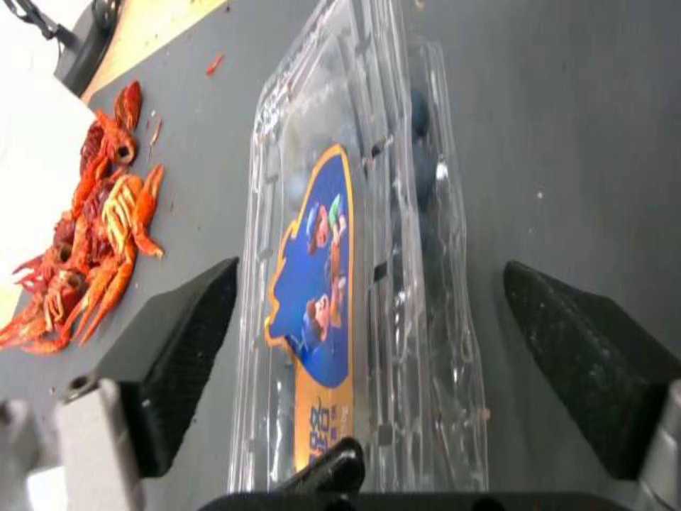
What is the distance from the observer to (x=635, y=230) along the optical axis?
0.380ft

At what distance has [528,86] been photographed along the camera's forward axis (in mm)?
151

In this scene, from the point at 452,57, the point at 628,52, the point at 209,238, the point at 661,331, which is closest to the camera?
the point at 661,331

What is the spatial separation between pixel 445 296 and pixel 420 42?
4.43 inches

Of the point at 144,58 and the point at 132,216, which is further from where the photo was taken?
the point at 144,58

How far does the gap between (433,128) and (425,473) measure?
4.66 inches

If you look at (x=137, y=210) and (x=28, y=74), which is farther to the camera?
(x=28, y=74)

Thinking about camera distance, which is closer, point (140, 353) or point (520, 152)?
point (140, 353)

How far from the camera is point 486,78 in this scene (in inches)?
6.41

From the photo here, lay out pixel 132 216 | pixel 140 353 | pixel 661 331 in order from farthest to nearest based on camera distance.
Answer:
pixel 132 216
pixel 661 331
pixel 140 353

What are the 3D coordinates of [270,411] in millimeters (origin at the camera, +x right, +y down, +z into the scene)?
(-36, 61, 178)

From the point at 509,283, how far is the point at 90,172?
0.425m

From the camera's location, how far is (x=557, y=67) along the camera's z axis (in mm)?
146

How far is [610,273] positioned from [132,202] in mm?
343

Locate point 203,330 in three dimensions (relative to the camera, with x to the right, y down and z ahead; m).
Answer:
(-0.039, 0.016, 0.098)

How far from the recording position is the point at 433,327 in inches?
5.74

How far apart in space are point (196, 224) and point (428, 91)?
0.190m

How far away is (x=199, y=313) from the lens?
0.095 metres

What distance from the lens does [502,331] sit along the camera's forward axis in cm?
13.1

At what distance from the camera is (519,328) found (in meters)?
0.116

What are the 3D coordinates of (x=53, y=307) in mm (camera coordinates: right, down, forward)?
(-277, 37, 329)

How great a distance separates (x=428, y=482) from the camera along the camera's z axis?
129mm

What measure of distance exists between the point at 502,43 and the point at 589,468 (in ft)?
0.456
